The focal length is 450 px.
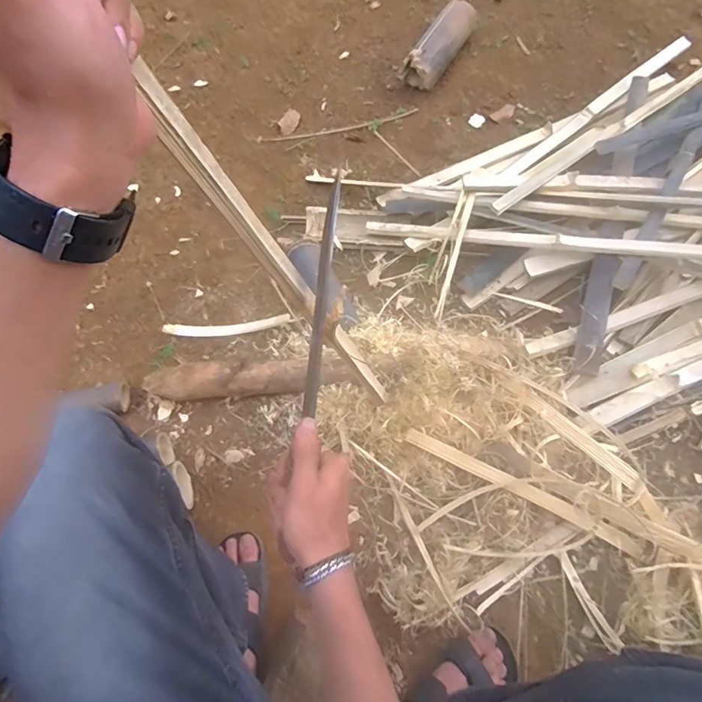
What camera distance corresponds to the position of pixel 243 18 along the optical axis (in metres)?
1.50

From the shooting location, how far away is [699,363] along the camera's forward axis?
2.743ft

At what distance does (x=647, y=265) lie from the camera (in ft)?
3.09

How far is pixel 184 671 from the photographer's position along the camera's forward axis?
427mm

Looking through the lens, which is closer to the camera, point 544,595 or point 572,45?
point 544,595

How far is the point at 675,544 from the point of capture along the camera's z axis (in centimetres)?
69.8

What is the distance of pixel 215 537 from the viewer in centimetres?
77.8

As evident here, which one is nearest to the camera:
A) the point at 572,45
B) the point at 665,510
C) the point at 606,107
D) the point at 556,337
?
the point at 665,510

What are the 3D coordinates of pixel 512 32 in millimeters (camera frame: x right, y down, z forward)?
(504, -1000, 1342)

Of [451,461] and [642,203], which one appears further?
[642,203]

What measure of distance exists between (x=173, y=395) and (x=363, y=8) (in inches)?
54.39

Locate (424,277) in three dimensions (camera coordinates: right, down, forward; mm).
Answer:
(161, -164, 977)

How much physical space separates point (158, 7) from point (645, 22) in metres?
1.54

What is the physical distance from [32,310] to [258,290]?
80.9 centimetres

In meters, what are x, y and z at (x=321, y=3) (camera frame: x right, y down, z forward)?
(-0.098, -1.150, 1.412)

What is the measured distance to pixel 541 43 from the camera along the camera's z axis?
1.33 meters

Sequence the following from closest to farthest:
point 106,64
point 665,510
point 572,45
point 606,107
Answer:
point 106,64 → point 665,510 → point 606,107 → point 572,45

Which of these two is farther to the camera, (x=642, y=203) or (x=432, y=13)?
(x=432, y=13)

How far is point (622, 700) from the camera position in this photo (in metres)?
0.37

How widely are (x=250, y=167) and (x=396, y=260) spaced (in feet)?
1.65

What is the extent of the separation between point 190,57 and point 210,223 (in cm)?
69.3

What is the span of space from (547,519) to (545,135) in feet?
3.03

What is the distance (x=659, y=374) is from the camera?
0.83 meters
